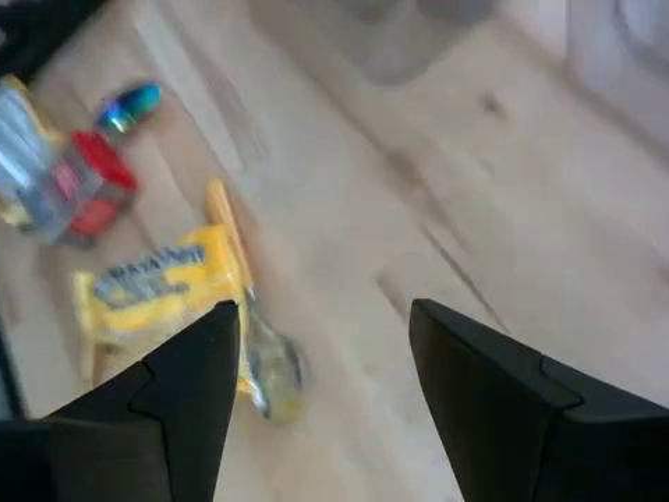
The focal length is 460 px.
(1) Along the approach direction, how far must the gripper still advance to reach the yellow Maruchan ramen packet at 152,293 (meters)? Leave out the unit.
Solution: 0.195
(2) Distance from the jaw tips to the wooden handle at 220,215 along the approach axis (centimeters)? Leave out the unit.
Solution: 24.0
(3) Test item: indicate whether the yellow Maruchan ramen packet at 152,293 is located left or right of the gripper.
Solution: left
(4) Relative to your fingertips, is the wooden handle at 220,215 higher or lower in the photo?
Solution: higher
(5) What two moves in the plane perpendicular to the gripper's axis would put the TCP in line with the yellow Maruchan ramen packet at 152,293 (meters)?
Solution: left by 0.110; down by 0.088
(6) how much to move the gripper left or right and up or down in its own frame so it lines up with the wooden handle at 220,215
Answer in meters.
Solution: left by 0.065; down by 0.044
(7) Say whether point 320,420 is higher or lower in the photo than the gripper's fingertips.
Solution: lower
